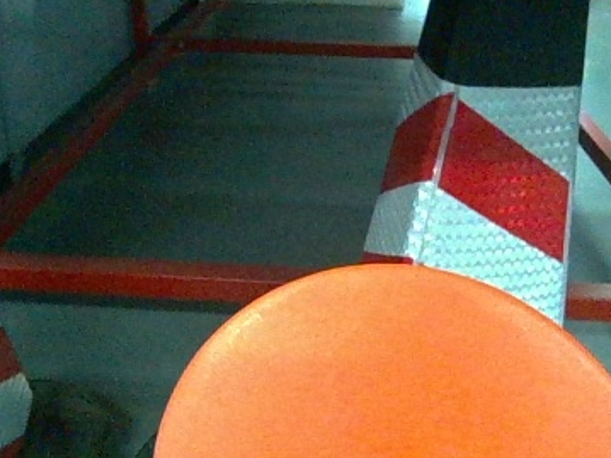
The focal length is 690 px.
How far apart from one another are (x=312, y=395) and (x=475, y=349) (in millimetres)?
16

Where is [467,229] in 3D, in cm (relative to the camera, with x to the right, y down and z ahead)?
(12.3, 0.0, 52.7)

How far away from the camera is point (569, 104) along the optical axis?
0.507 m

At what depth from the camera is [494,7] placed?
0.478 meters

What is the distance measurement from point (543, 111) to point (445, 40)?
0.089 m

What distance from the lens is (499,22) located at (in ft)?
1.579

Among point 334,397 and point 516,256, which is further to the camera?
point 516,256

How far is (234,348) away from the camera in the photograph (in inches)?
2.55

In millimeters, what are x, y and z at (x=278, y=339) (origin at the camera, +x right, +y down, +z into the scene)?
(-3, 10, 64)

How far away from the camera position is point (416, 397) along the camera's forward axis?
0.061 meters

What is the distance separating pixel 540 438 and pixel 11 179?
1483mm

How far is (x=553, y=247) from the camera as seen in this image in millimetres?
545

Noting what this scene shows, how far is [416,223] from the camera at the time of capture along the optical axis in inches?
20.91

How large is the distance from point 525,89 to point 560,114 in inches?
1.41

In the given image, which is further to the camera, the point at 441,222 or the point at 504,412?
the point at 441,222

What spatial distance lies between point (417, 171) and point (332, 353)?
479mm

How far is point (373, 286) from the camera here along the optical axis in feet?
0.215

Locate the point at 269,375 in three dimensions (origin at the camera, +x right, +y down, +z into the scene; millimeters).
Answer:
(-3, 14, 63)

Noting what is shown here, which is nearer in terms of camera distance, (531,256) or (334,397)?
(334,397)

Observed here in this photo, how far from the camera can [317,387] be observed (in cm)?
6.2
